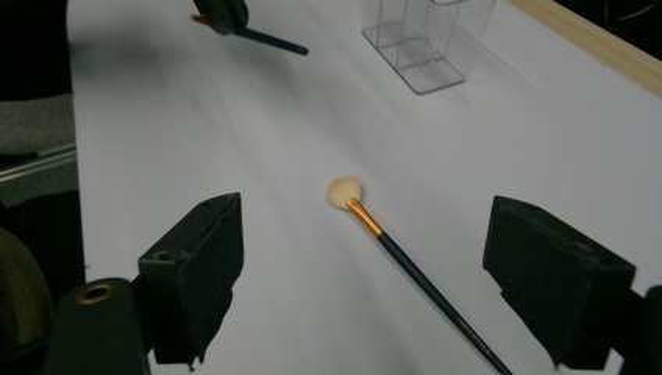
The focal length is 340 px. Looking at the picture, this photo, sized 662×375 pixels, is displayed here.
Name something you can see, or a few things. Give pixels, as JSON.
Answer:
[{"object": "clear divided organizer", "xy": [425, 39]}]

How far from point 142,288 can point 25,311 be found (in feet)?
1.074

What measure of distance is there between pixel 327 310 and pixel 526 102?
265 millimetres

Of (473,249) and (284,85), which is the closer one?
(473,249)

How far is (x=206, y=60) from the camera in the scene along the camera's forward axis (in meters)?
0.363

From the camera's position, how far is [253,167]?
10.87 inches

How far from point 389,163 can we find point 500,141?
99 mm

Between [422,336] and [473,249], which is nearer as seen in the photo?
[422,336]

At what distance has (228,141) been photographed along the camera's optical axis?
0.966ft

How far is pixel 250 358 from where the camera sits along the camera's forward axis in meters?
0.195

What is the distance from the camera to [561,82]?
0.333 m

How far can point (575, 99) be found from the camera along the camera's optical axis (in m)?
0.319

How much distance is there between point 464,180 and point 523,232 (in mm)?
190

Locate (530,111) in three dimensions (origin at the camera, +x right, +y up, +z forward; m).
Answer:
(0.182, 0.070, 0.309)

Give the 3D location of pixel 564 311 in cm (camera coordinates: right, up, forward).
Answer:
(5.0, -2.6, 7.2)

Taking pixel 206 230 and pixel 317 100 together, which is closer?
pixel 206 230

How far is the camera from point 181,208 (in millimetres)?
255

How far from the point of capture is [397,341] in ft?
0.651
